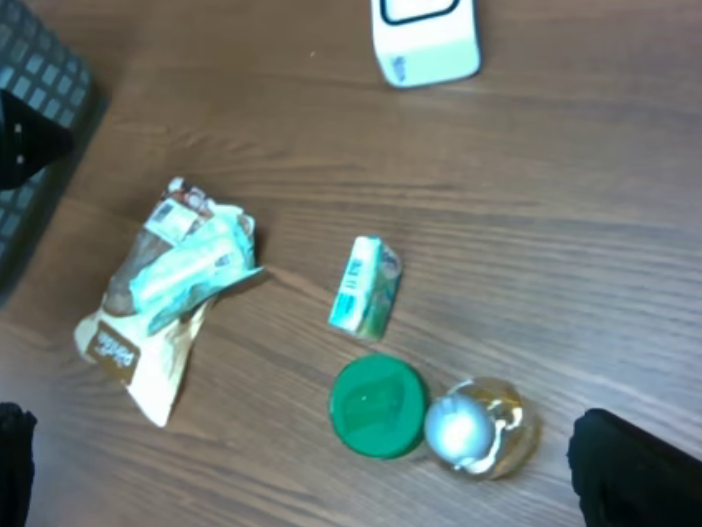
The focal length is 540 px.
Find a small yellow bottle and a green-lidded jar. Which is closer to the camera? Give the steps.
Small yellow bottle: pixel (483, 423), depth ≈ 24.4 cm
Green-lidded jar: pixel (377, 405), depth ≈ 34.5 cm
Comparison: 24.4 < 34.5
Closer to the camera: small yellow bottle
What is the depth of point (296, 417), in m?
0.455
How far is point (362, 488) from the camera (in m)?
0.412
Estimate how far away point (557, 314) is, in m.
0.398
